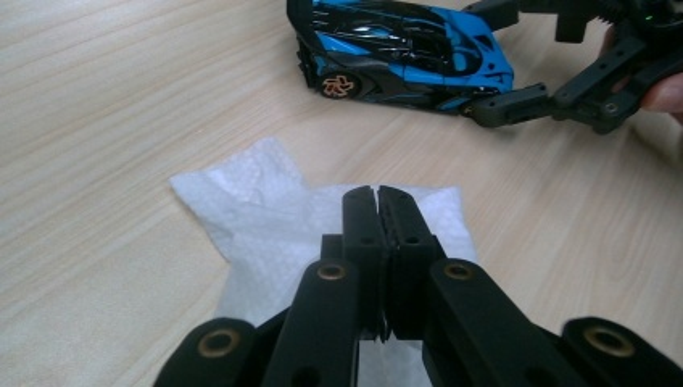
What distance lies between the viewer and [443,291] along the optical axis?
2.52 inches

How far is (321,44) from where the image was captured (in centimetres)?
16.6

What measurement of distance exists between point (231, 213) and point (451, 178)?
0.12 metres

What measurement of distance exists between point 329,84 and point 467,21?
0.11 metres

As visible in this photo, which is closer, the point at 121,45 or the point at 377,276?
the point at 377,276

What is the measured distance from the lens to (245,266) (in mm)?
150

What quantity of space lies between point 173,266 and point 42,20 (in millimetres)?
135

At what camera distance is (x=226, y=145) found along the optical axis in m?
0.17

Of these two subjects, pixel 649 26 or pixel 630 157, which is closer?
pixel 649 26

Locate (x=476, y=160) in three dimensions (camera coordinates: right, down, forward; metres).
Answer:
(0.082, -0.020, 0.213)

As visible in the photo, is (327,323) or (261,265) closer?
(327,323)

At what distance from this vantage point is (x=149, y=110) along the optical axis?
0.536 feet

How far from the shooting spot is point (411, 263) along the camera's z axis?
7.6 centimetres

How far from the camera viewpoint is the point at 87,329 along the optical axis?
127 mm

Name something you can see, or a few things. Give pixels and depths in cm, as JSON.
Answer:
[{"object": "tissue", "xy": [266, 218], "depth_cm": 15.9}, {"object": "toy car", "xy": [403, 52], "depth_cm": 18.8}]

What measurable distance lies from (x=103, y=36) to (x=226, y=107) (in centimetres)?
6.8

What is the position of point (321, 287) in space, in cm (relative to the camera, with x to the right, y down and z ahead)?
(-0.4, 1.8, 6.6)

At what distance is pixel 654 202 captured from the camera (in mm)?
248
